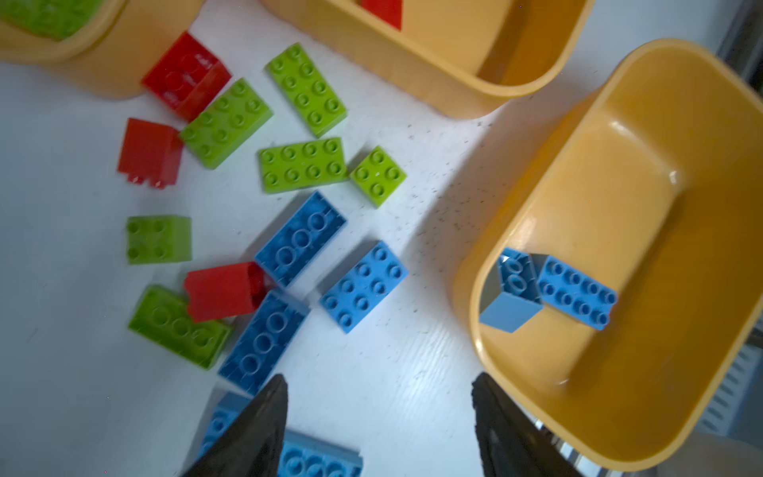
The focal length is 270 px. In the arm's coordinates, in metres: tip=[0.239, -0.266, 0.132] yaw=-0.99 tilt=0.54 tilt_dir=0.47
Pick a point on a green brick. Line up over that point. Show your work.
Green brick: at (234, 116)
Where the gripper would land: (367, 317)
Offset right in the picture ~ -0.099 m
Offset up in the picture ~ 0.139 m
Picture right, in the arm's axes = (cos(yaw), sin(yaw)) = (cos(-0.99), sin(-0.99)) = (0.549, -0.836)
Picture up, in the arm's axes = (-sin(yaw), cos(yaw)) = (0.836, 0.549)
Move = offset right * picture right + offset up * picture up = -0.099 * (0.549, -0.836) + 0.139 * (0.836, 0.549) = (0.062, 0.159) m
New position = tip + move = (0.239, -0.266) + (0.062, 0.159) = (0.301, -0.107) m
Length of the move = sqrt(0.062**2 + 0.159**2) = 0.171 m
Lined up before moving (within 0.02 m)? 0.171 >= 0.02, so no
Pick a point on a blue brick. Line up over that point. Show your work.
Blue brick: at (353, 297)
Where the gripper would land: (367, 317)
Offset right in the picture ~ -0.011 m
Offset up in the picture ~ 0.014 m
Picture right, in the arm's axes = (cos(yaw), sin(yaw)) = (cos(-0.99), sin(-0.99)) = (0.549, -0.836)
Picture up, in the arm's axes = (-sin(yaw), cos(yaw)) = (0.836, 0.549)
Move = offset right * picture right + offset up * picture up = -0.011 * (0.549, -0.836) + 0.014 * (0.836, 0.549) = (0.006, 0.017) m
New position = tip + move = (0.239, -0.266) + (0.006, 0.017) = (0.245, -0.249) m
Length of the move = sqrt(0.006**2 + 0.017**2) = 0.018 m
Lined up before moving (within 0.02 m)? 0.018 < 0.02, so yes
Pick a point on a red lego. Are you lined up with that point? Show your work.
Red lego: at (189, 75)
Where the gripper would land: (367, 317)
Offset right in the picture ~ -0.128 m
Offset up in the picture ~ 0.164 m
Picture right, in the arm's axes = (cos(yaw), sin(yaw)) = (cos(-0.99), sin(-0.99)) = (0.549, -0.836)
Picture up, in the arm's axes = (-sin(yaw), cos(yaw)) = (0.836, 0.549)
Move = offset right * picture right + offset up * picture up = -0.128 * (0.549, -0.836) + 0.164 * (0.836, 0.549) = (0.067, 0.197) m
New position = tip + move = (0.239, -0.266) + (0.067, 0.197) = (0.306, -0.069) m
Length of the move = sqrt(0.067**2 + 0.197**2) = 0.208 m
Lined up (within 0.02 m)? 0.208 >= 0.02, so no
